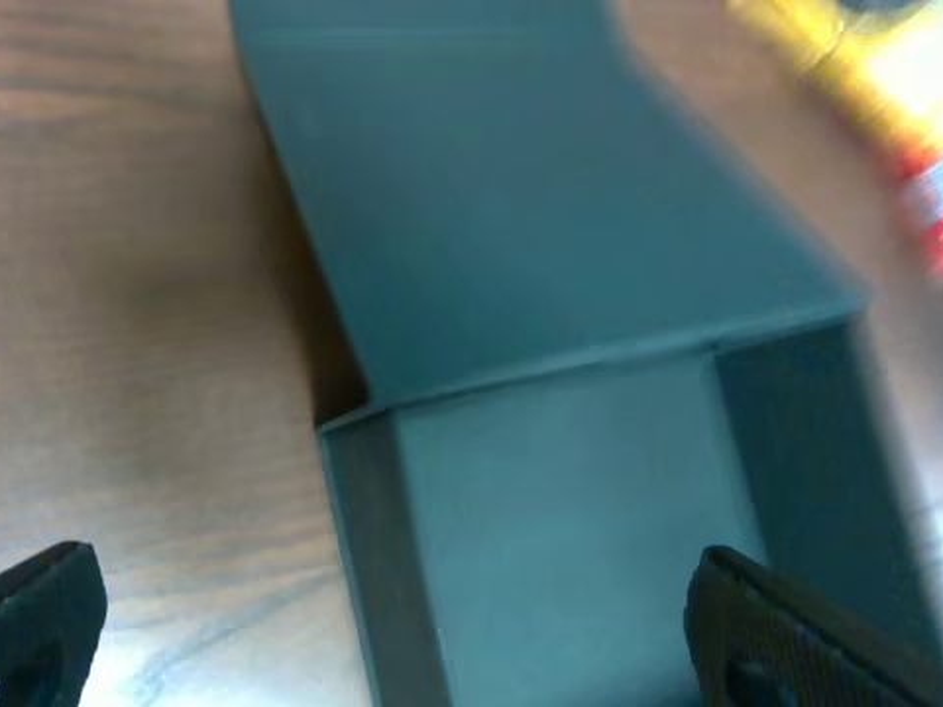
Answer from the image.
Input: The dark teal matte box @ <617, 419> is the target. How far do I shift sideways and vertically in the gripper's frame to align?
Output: right: 4.1 inches; down: 3.3 inches
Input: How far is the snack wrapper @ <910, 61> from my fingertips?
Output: approximately 16.1 inches
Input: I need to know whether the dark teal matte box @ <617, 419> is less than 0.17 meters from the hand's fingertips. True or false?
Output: false
